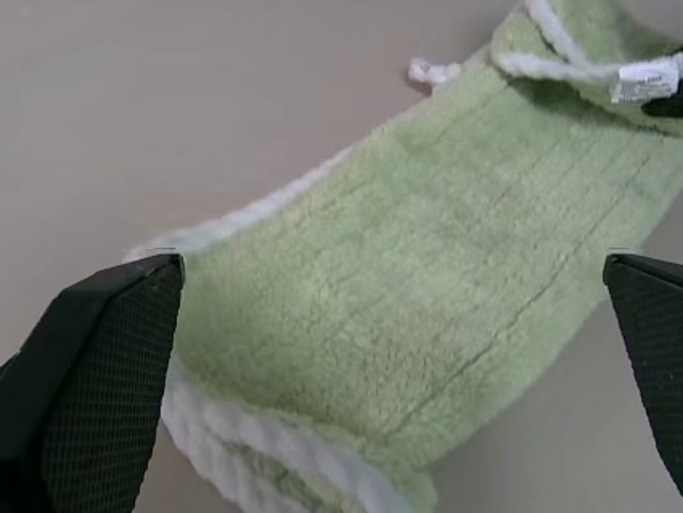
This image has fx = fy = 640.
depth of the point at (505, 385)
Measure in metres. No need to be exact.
It's about 0.19 metres away.
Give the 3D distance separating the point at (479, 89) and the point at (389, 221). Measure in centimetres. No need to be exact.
Straight line: 10 centimetres.
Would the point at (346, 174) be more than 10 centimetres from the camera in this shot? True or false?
true
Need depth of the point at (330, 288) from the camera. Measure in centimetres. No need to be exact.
20 centimetres or so.
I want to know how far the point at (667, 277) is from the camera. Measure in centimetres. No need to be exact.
Depth: 9 centimetres.
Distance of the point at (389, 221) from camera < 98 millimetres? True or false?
false
